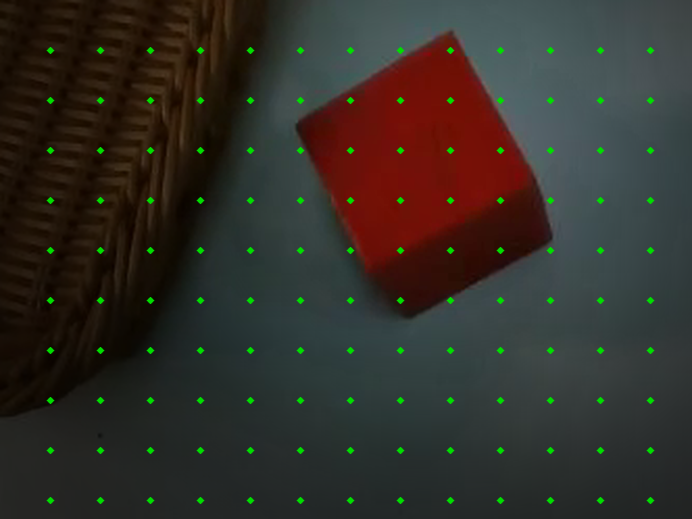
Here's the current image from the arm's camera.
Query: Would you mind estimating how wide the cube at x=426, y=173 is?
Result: The real-world width of the cube at x=426, y=173 is close to 4.8 cm.
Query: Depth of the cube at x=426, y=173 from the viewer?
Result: Along the camera's viewing axis, the cube at x=426, y=173 is 32.6 cm out.
